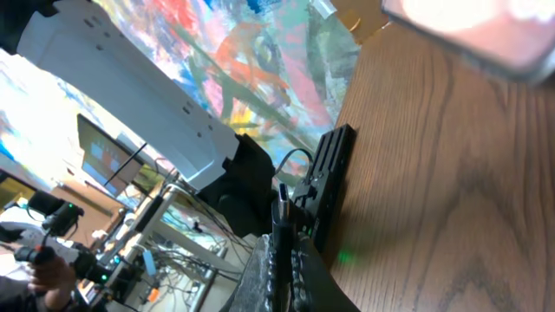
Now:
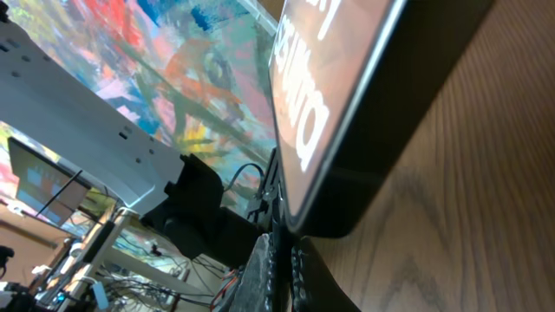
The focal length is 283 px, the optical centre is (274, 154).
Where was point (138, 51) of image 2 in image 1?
[191, 34]
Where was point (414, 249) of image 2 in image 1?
[483, 249]
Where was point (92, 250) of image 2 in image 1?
[143, 220]
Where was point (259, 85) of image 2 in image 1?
[308, 70]
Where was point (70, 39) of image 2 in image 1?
[131, 23]
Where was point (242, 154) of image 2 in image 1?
[286, 140]
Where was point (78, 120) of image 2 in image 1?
[145, 95]
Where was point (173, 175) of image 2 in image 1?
[229, 152]
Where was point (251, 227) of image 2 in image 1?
[300, 211]
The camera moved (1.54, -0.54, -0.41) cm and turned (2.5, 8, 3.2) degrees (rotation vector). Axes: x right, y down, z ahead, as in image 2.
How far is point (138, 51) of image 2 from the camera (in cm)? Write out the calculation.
In image 1: (191, 34)
Lens distortion: small
With the camera's turn undone = (191, 34) rotated by (-2.5, -8, -3.2) degrees = (141, 48)
Parallax in x = 141 − 138 = 3 px, too small to triangulate
Estimated depth ≈ 91.5 cm
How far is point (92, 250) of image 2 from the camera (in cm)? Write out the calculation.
In image 1: (143, 220)
Lens distortion: small
With the camera's turn undone = (143, 220) rotated by (-2.5, -8, -3.2) degrees = (94, 248)
Parallax in x = 94 − 92 = 2 px, too small to triangulate
Estimated depth ≈ 119.9 cm
